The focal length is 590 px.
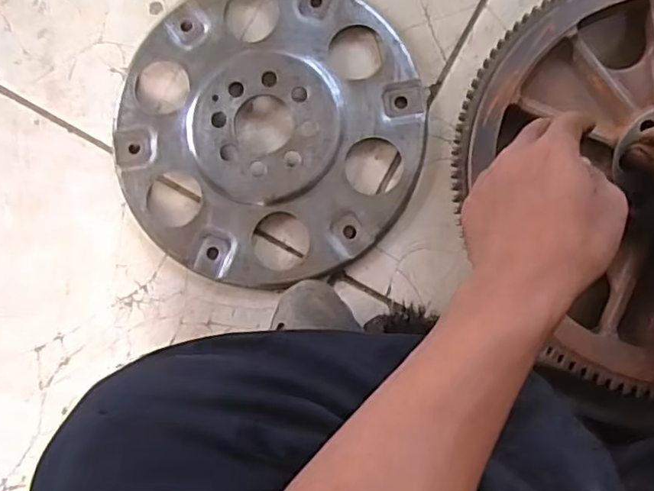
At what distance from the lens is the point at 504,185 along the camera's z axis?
33.8 centimetres

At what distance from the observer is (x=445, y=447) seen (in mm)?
263

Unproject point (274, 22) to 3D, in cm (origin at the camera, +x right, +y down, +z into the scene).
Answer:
(-4.5, -19.2, 50.1)

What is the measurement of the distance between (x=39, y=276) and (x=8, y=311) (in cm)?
4.0

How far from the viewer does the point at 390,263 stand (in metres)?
0.488

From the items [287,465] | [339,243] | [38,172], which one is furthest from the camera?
[38,172]

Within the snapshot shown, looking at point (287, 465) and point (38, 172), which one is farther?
point (38, 172)

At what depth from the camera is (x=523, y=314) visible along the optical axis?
0.286 m

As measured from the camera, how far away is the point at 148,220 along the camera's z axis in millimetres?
515

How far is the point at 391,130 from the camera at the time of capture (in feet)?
1.564

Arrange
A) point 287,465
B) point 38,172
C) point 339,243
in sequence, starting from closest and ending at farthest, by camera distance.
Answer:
point 287,465, point 339,243, point 38,172

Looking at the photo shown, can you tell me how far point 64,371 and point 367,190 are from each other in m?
0.302

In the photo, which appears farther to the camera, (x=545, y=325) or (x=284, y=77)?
(x=284, y=77)

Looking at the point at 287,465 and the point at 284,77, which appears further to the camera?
the point at 284,77

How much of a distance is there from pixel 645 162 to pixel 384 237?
20.3 centimetres

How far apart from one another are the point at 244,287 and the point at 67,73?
248 mm

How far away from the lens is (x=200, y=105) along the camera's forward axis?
19.77 inches

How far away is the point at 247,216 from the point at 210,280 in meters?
0.063

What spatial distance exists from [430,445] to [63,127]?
0.429 m

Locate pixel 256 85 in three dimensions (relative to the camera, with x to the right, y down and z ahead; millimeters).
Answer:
(-59, -135, 498)

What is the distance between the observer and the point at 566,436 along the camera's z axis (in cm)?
38.7

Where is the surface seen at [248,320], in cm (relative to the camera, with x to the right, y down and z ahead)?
(-6.5, 6.2, 50.6)

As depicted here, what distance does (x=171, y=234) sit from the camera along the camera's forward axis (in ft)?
1.676
